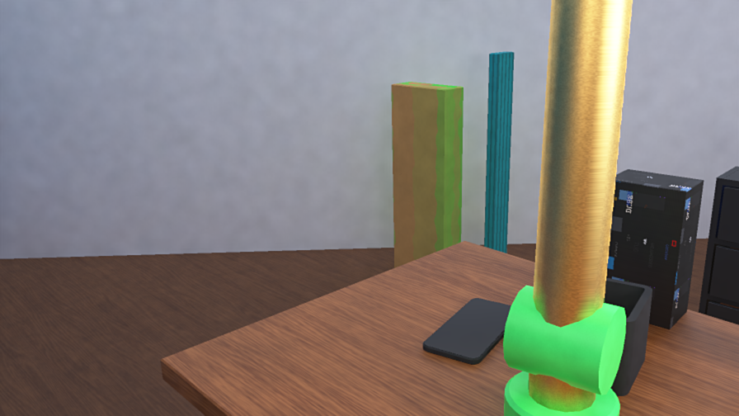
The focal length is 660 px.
camera to the spot at pixel (315, 389) longer than camera to the spot at pixel (609, 382)?
[A] Yes
[B] No
=> A
Work out how far the box seen at (656, 238) is from the camera's viewpoint.
[A] 80 centimeters
[B] 46 centimeters
[C] 27 centimeters
[D] 16 centimeters
=> A
Does the phone seen at (470, 332) sit beyond the 200 centimeters mark from the camera?
[A] Yes
[B] No
=> B
What's the distance from my viewpoint to the spot at pixel (600, 347)?
[A] 29 centimeters
[B] 56 centimeters
=> B
Is the spot at pixel (719, 389) in excess of 130 centimeters from the lens?
[A] No
[B] Yes
=> A
Distance, the box seen at (656, 238) to the phone seen at (470, 332)?
[A] 6 centimeters
[B] 54 centimeters
[C] 12 centimeters
[D] 25 centimeters
=> D
